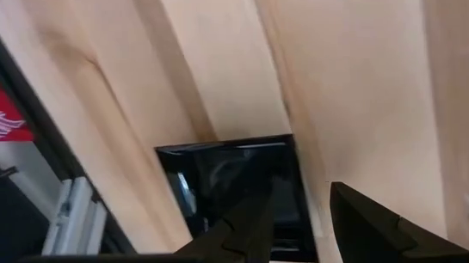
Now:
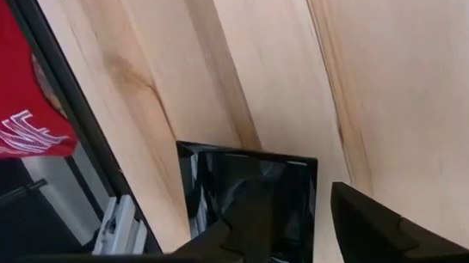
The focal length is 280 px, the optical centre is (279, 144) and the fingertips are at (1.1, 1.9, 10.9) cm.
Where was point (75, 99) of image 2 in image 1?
[12, 75]
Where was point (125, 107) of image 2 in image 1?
[66, 82]
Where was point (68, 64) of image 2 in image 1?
[1, 38]
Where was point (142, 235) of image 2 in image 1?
[101, 217]
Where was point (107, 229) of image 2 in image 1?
[63, 211]
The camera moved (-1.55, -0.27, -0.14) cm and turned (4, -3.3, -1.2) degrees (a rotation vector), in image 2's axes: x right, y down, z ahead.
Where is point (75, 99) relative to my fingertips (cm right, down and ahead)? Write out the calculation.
Same point in image 1: (12, 75)
Lens distortion: small
With the camera's turn undone = (12, 75) rotated by (-4, 3.3, 1.2) degrees = (46, 93)
Shift in x = 46 - 75 = -29 px
Pixels from centre = 46 - 279 = -233 px
Depth = (focal length · move right - pixels from centre · move ahead) / shift = (280 · (-1.55) - (-233) · (-0.14)) / (-29) = (-434 - 32.62) / (-29) = -466.62 / (-29) = 16.1 cm
Right of the camera ≈ -11.9 cm
Down from the camera ≈ -2.6 cm
From the fingertips = (right, down, depth) - fingertips = (-11.9, -2.6, 16.1) - (1.1, 1.9, 10.9) = (-13.0, -4.5, 5.2) cm
Is that point where the fingertips would close? no
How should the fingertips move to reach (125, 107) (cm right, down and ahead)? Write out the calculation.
Same point in image 1: (66, 82)
Lens distortion: small
With the camera's turn undone = (66, 82) rotated by (-4, 3.3, 1.2) degrees = (94, 100)
Shift in x = 94 - 125 = -31 px
Pixels from centre = 94 - 279 = -185 px
Depth = (focal length · move right - pixels from centre · move ahead) / shift = (280 · (-1.55) - (-185) · (-0.14)) / (-31) = (-434 - 25.9) / (-31) = -459.9 / (-31) = 14.8 cm
Right of the camera = (x - centre x) · depth / focal length = (125 - 279) · 14.8 / 280 = -8.1 cm
Down from the camera = (y - centre y) · depth / focal length = (107 - 144) · 14.8 / 280 = -2.0 cm
From the fingertips = (right, down, depth) - fingertips = (-8.1, -2.0, 14.8) - (1.1, 1.9, 10.9) = (-9.2, -3.9, 3.9) cm
Is that point where the fingertips would close? no
